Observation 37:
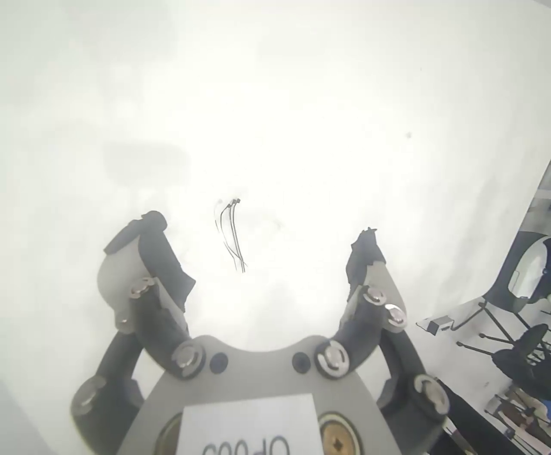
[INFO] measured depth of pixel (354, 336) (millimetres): 69
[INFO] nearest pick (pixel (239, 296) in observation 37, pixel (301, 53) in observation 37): pixel (301, 53) in observation 37
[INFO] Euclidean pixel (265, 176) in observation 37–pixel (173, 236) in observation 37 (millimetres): 128
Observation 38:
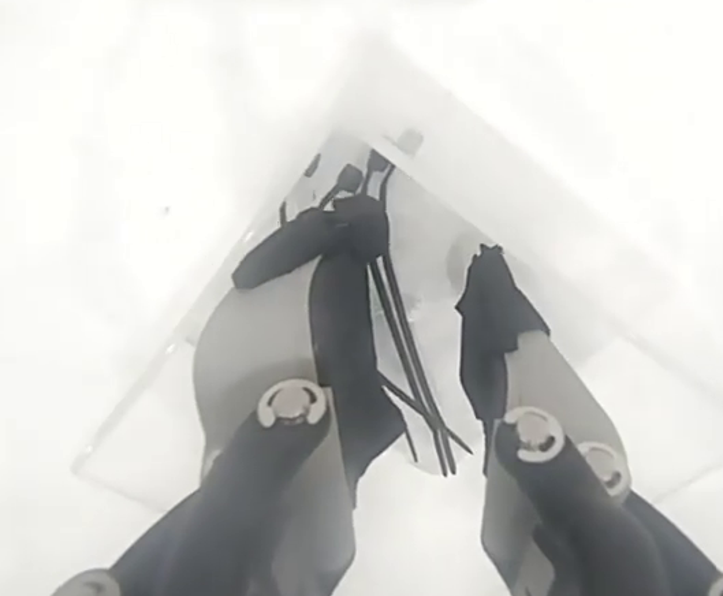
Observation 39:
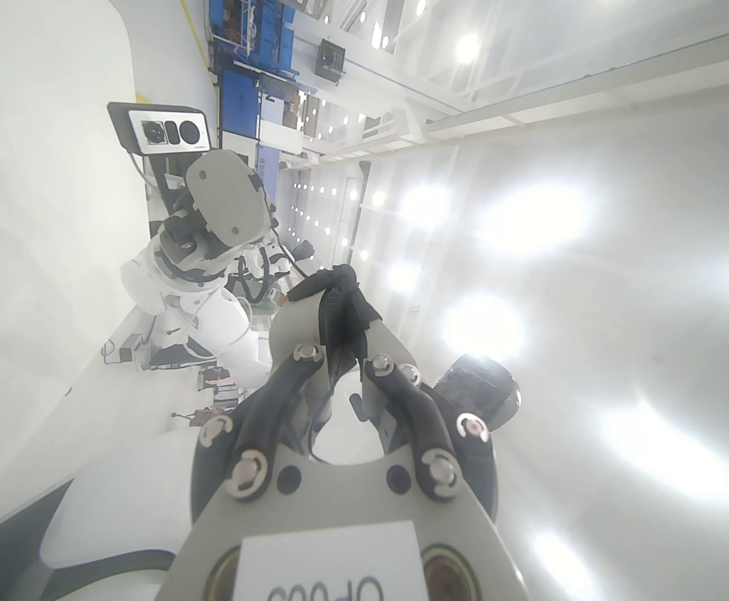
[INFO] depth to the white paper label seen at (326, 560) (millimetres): 48
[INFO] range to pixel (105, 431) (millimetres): 2009
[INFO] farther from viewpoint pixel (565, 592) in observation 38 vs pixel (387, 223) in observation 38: pixel (387, 223) in observation 38
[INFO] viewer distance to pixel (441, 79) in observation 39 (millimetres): 4725
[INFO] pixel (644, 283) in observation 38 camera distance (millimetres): 138
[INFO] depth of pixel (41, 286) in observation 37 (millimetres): 188
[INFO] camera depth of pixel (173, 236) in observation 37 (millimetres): 217
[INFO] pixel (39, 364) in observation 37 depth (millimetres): 208
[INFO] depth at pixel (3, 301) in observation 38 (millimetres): 164
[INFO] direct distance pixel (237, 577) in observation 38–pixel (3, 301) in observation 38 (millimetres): 121
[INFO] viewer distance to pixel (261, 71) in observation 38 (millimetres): 122
